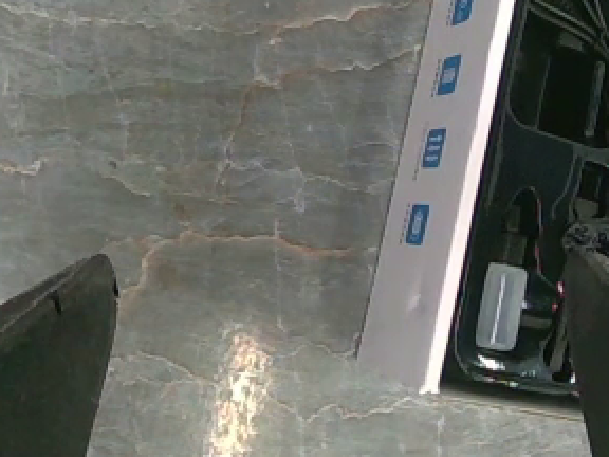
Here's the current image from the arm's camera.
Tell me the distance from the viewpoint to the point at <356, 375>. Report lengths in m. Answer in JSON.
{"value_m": 0.345}
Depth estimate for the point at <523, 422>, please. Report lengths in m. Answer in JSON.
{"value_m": 0.375}
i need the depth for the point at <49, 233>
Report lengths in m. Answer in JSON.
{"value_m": 0.300}
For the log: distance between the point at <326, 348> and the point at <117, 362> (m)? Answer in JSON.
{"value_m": 0.082}
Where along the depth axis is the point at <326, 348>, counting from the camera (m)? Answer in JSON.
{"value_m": 0.340}
